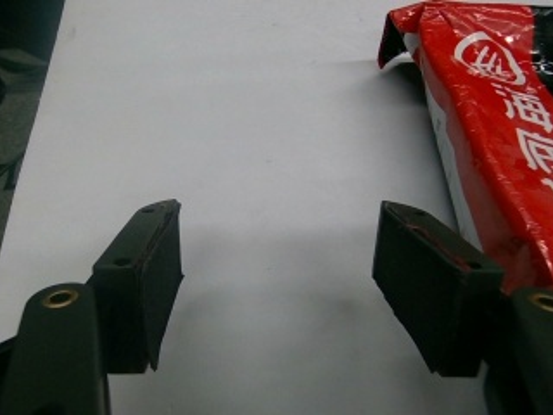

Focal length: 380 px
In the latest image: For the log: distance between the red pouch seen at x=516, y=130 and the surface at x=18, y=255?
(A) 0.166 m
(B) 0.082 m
(A) 0.166 m

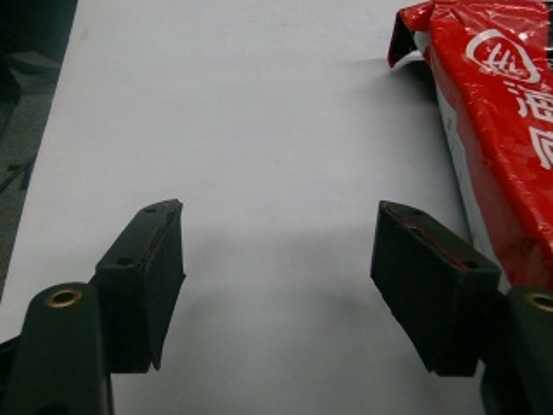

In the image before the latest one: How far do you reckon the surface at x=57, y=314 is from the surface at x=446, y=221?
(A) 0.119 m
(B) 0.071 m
(A) 0.119 m

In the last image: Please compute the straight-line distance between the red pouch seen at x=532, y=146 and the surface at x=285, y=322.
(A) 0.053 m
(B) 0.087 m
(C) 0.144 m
(B) 0.087 m

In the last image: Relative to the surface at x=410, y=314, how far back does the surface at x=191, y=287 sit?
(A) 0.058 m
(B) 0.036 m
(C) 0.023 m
(B) 0.036 m

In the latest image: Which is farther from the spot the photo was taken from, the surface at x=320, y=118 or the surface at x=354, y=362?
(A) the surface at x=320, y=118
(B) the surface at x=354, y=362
(A) the surface at x=320, y=118

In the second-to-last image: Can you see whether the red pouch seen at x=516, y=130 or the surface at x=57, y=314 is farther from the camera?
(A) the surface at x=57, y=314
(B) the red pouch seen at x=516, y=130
(B) the red pouch seen at x=516, y=130

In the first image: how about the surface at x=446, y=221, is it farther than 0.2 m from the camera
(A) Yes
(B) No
(B) No

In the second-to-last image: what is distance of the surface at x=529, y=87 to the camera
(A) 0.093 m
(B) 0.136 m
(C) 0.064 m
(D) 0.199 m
(B) 0.136 m

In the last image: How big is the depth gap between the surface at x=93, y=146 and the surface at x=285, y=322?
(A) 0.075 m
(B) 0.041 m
(B) 0.041 m

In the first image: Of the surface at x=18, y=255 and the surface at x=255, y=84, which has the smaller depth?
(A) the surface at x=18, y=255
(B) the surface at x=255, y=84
(A) the surface at x=18, y=255

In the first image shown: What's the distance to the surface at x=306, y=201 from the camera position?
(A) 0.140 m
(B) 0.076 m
(A) 0.140 m

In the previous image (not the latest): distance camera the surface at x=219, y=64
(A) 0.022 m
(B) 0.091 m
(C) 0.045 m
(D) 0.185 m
(D) 0.185 m

